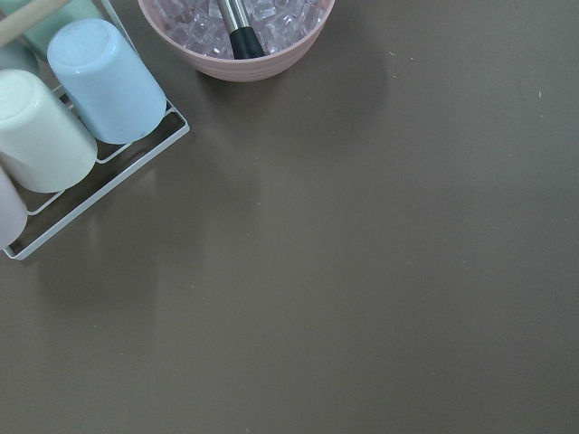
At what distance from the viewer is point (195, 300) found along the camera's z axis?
430mm

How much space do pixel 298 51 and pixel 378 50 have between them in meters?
0.141

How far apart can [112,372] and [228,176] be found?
0.229 m

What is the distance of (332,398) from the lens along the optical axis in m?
0.413

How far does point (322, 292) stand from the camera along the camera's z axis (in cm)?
43.6

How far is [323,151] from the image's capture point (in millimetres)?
471

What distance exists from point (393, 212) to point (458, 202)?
7.3 cm

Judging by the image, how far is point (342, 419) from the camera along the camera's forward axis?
0.409 metres

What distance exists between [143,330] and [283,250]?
16.2cm

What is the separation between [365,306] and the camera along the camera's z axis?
43.4 cm

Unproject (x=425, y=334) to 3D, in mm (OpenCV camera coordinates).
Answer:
(138, 117, 429)

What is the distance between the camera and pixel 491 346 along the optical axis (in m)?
0.429

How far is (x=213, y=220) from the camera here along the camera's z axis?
449mm

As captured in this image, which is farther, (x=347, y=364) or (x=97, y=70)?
(x=347, y=364)

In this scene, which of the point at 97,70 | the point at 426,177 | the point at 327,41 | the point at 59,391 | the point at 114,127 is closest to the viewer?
the point at 97,70

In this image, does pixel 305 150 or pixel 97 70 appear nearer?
pixel 97 70

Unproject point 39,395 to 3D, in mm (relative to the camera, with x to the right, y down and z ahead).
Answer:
(-242, 171, 405)

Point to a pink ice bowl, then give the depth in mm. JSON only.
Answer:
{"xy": [237, 70], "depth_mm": 402}
